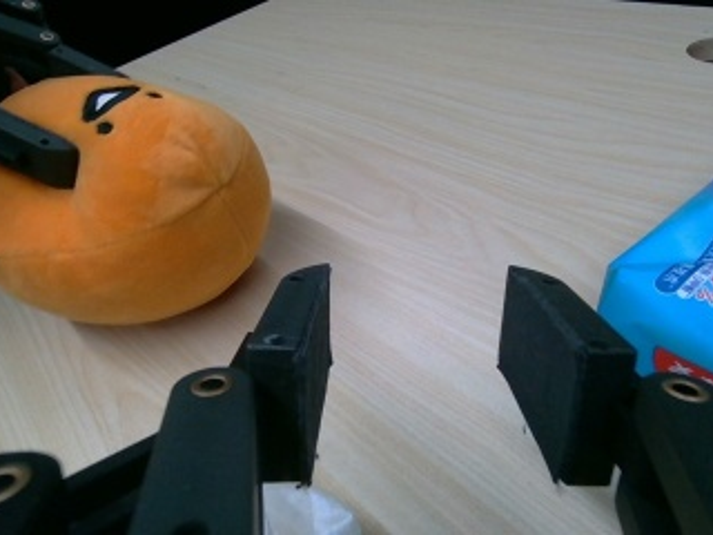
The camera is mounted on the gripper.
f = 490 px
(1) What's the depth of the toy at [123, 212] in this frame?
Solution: 0.184 meters.
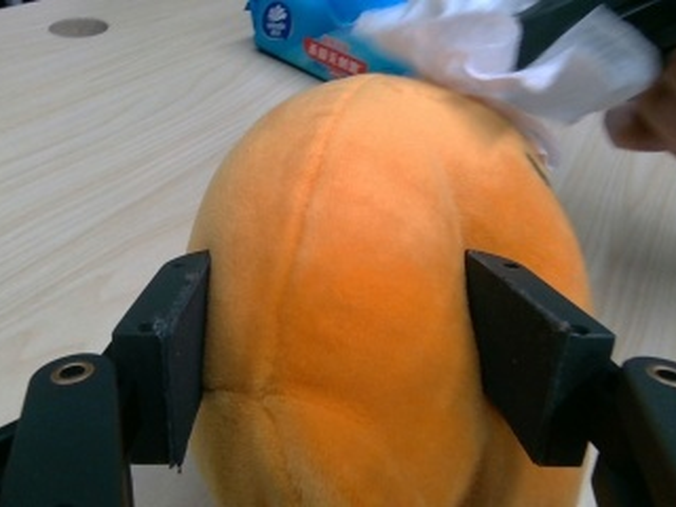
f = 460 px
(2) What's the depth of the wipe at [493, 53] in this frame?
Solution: 0.132 meters.
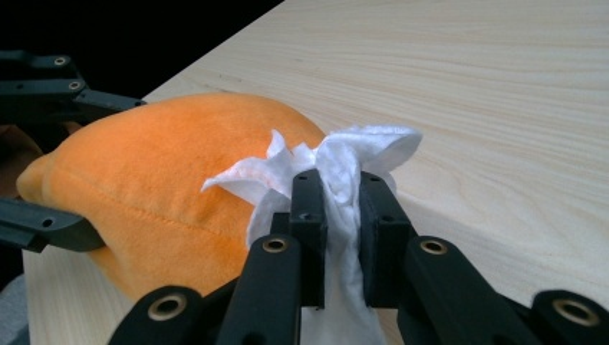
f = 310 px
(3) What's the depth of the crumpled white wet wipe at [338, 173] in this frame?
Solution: 0.096 meters.
